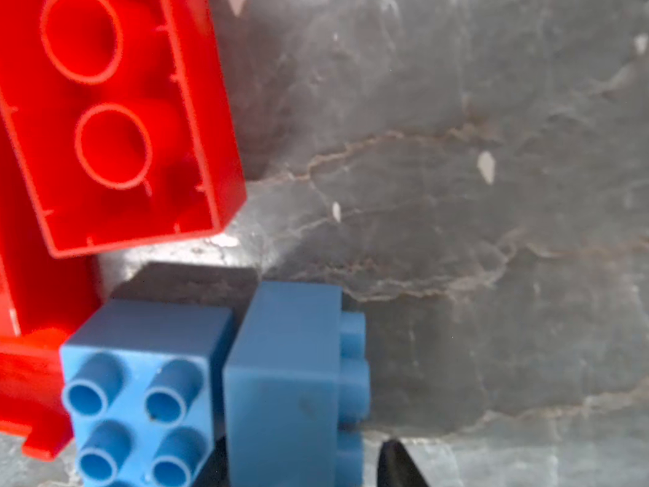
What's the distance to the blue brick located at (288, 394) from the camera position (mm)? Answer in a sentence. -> Seen from the camera, the blue brick located at (288, 394) lies at a depth of 71 millimeters.
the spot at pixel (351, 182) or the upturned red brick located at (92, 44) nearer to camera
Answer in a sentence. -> The spot at pixel (351, 182) and the upturned red brick located at (92, 44) differ in depth, and the closer of them is the upturned red brick located at (92, 44).
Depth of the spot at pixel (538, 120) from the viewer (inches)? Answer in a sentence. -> From the lens, the spot at pixel (538, 120) is about 3.2 inches away.
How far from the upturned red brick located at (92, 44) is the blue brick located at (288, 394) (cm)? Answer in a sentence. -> The distance from the blue brick located at (288, 394) to the upturned red brick located at (92, 44) is 6.3 centimeters.
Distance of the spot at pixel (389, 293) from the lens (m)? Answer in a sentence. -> Seen from the camera, the spot at pixel (389, 293) lies at a depth of 0.096 meters.
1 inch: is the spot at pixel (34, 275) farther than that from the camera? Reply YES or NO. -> YES
